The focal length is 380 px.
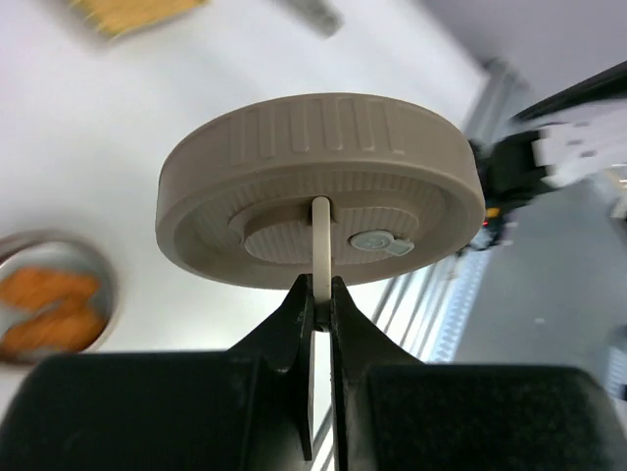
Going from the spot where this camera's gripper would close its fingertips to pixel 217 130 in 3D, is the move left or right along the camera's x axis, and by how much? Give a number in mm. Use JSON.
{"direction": "left", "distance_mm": 27}

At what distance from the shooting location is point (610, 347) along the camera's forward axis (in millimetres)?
697

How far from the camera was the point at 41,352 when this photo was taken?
30.8 cm

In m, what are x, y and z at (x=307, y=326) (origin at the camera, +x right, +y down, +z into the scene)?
(-0.003, 0.023, 0.096)

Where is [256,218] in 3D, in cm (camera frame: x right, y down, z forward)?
(-2.2, -0.6, 13.2)

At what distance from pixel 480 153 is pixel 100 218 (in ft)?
1.79

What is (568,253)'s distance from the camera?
69.5cm

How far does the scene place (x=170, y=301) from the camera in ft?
1.25

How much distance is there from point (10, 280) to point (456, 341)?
50.9 cm

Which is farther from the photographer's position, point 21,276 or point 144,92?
point 144,92

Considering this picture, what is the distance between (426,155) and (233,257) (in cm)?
10.2

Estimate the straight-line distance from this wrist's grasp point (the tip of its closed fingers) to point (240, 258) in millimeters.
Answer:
44

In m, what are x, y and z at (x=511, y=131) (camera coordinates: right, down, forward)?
(0.350, -0.188, 0.688)

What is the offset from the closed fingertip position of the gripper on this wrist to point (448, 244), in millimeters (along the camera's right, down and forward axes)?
(53, -16, 11)

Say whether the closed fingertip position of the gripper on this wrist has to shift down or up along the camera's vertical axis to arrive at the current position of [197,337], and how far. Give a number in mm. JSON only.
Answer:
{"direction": "down", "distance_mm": 83}

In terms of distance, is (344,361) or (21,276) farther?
(21,276)

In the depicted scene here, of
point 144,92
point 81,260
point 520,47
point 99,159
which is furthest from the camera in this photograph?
point 520,47

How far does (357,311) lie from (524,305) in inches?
24.07

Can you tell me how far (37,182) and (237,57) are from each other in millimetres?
261

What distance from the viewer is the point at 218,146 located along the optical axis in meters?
0.10

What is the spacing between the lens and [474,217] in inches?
5.26

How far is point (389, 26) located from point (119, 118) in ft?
1.42

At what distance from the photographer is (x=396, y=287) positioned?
51.0 cm

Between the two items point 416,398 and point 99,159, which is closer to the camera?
point 416,398

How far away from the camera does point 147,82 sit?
1.349 ft

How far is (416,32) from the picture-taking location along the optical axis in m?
0.62

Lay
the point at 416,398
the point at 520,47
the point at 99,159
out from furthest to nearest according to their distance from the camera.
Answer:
1. the point at 520,47
2. the point at 99,159
3. the point at 416,398
